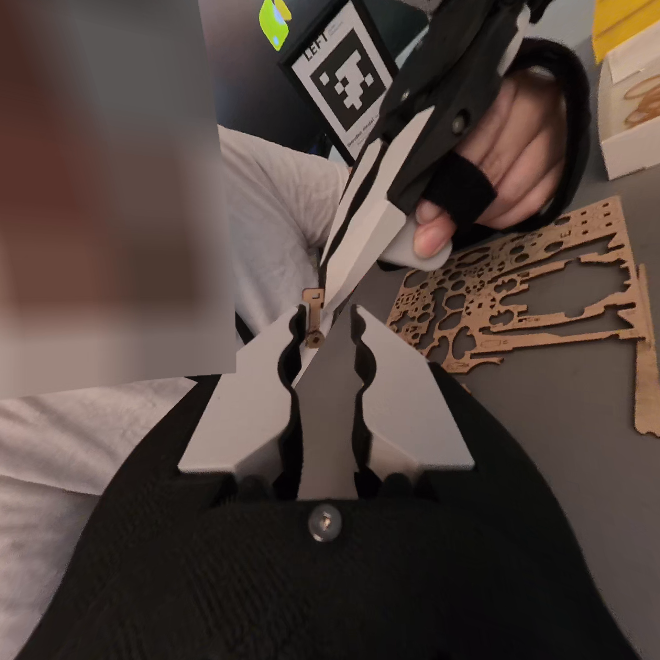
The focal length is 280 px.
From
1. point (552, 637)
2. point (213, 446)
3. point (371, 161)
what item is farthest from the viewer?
point (371, 161)

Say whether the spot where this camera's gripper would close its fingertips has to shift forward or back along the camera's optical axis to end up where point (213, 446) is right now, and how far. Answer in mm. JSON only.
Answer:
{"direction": "back", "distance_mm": 86}

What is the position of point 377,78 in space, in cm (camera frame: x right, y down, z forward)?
(12.6, -66.4, 73.3)

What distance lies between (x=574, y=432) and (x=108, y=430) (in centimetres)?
32.8

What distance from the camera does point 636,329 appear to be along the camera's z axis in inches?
5.49

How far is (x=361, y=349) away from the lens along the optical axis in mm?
102

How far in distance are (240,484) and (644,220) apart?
275 millimetres

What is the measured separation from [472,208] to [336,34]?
86.0 cm

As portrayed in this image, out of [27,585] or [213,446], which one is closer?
[213,446]

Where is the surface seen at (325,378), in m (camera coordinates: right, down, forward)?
(-0.006, 0.055, 0.314)

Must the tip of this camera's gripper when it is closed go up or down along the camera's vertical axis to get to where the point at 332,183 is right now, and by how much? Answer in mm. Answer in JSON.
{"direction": "up", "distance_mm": 182}

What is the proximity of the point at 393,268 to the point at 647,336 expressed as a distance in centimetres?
25.2

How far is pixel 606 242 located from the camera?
18.9 cm

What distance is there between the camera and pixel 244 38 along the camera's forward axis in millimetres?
1314

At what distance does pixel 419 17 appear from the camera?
1004 millimetres

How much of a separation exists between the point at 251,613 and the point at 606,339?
201 millimetres

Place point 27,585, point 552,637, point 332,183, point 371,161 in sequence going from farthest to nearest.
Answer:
point 332,183 > point 27,585 > point 371,161 > point 552,637

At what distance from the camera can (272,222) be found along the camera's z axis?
33.9 centimetres

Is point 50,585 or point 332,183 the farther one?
point 332,183

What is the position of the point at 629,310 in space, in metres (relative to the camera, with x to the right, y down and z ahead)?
(0.160, -0.010, 0.148)

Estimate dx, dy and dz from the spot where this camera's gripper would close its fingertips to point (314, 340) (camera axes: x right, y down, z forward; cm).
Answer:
(-0.8, 1.9, 0.9)

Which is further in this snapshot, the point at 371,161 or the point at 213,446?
the point at 371,161

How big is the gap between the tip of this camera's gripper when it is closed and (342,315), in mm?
231

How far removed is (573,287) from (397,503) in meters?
0.21

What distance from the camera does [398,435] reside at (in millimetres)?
70

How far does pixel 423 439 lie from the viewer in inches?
2.72

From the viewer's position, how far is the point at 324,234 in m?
0.40
